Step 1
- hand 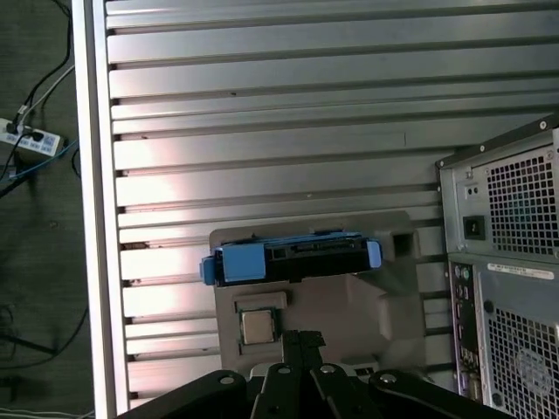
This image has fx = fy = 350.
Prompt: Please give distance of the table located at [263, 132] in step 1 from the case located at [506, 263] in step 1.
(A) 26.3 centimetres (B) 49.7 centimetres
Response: A

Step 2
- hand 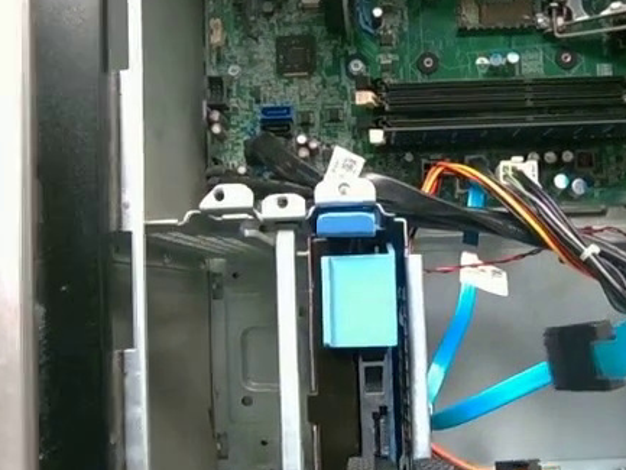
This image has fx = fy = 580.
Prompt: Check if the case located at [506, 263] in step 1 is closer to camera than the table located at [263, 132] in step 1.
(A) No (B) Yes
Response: B

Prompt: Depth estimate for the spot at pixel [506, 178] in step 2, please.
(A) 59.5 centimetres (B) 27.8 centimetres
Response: B

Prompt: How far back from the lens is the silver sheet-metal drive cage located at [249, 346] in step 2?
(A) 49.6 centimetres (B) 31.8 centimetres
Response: B

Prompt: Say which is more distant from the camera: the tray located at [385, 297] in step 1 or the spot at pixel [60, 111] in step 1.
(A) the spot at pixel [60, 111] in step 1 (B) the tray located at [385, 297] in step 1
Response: A

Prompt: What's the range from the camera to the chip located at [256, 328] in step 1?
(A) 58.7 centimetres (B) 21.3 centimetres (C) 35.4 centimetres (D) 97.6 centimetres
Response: C

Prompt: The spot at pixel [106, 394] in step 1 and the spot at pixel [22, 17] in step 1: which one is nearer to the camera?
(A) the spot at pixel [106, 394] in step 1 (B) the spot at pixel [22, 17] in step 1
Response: A

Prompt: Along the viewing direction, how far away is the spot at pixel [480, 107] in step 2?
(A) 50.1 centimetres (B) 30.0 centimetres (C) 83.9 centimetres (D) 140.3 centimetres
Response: B

